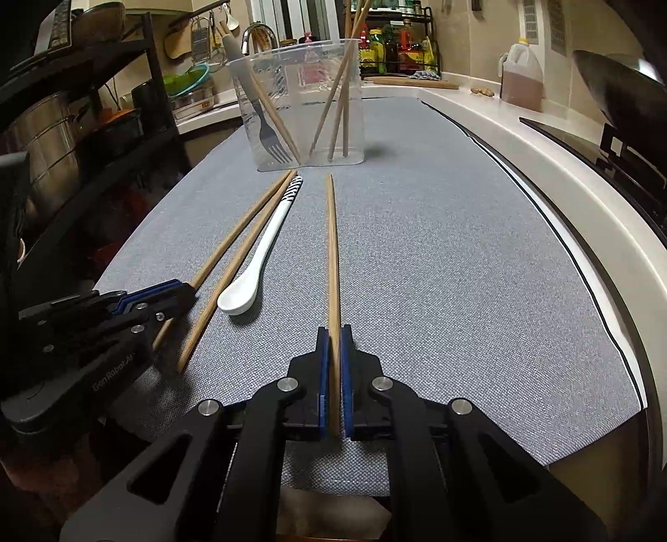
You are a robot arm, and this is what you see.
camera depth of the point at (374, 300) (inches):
5.7
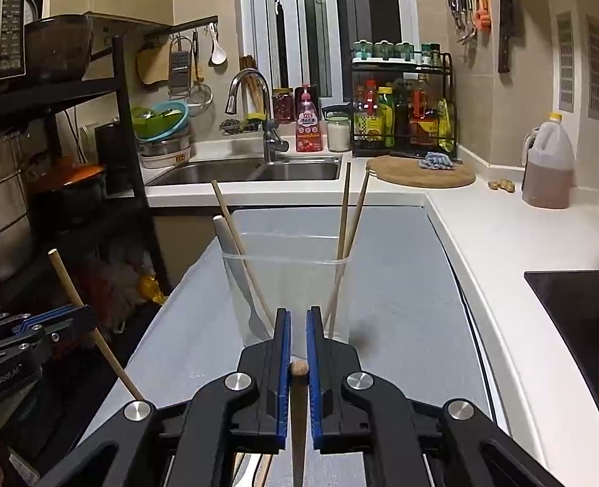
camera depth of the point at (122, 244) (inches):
38.2
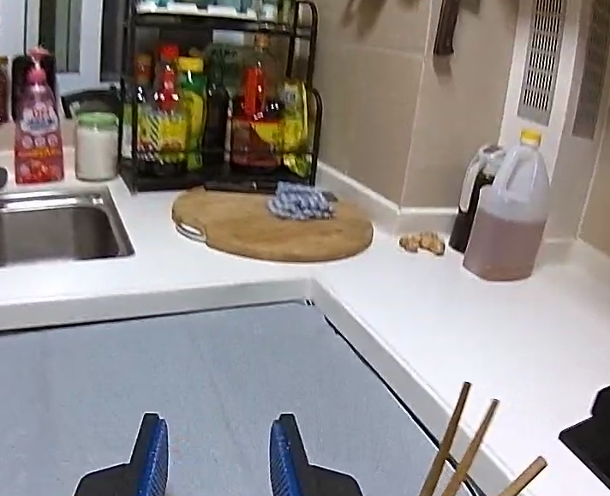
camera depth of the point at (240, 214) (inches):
35.0
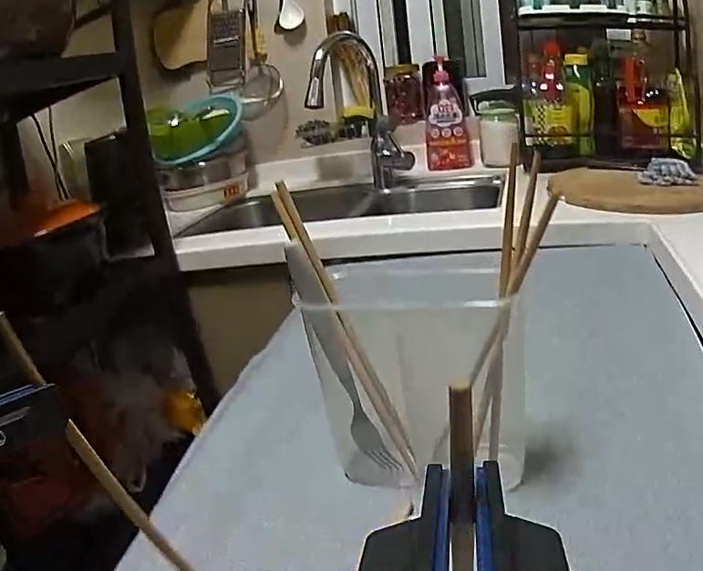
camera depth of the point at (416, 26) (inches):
54.0
